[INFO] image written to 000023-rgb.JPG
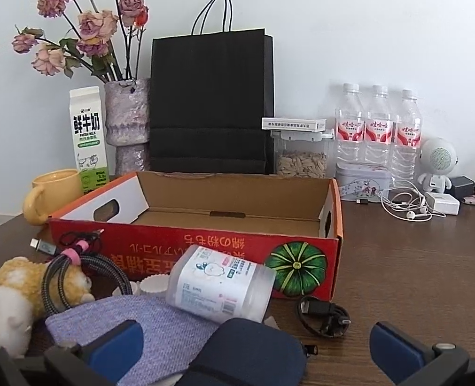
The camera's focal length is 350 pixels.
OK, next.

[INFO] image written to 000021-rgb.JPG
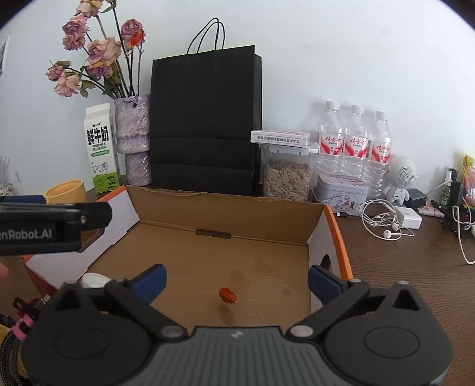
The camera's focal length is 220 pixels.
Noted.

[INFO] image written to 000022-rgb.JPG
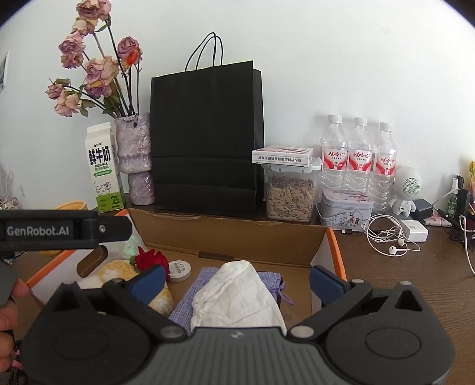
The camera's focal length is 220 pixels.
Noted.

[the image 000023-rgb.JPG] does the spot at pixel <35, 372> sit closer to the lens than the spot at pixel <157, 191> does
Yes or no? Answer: yes
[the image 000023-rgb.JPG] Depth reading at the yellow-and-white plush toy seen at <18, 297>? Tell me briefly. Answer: The yellow-and-white plush toy seen at <18, 297> sits about 10.1 inches away.
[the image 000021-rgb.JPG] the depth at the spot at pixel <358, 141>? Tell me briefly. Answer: Looks like 16.6 inches.
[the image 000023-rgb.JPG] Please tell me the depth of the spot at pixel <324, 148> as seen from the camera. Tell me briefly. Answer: The depth is 25.4 inches.
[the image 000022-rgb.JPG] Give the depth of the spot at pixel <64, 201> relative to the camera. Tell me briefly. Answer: Maybe 32.8 inches.
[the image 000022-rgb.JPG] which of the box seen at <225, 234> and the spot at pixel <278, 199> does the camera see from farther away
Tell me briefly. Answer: That would be the spot at pixel <278, 199>.
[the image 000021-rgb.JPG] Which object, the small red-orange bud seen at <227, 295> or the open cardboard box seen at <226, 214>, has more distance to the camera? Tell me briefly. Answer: The open cardboard box is the farther one.
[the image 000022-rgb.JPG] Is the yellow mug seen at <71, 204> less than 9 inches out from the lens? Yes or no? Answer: no
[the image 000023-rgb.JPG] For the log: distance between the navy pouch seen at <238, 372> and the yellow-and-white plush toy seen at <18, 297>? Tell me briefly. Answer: roughly 8.1 inches
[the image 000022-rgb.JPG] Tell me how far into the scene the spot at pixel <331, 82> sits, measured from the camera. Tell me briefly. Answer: Maybe 17.3 inches.
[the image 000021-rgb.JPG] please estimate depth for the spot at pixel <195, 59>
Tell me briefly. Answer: Its depth is about 15.0 inches.
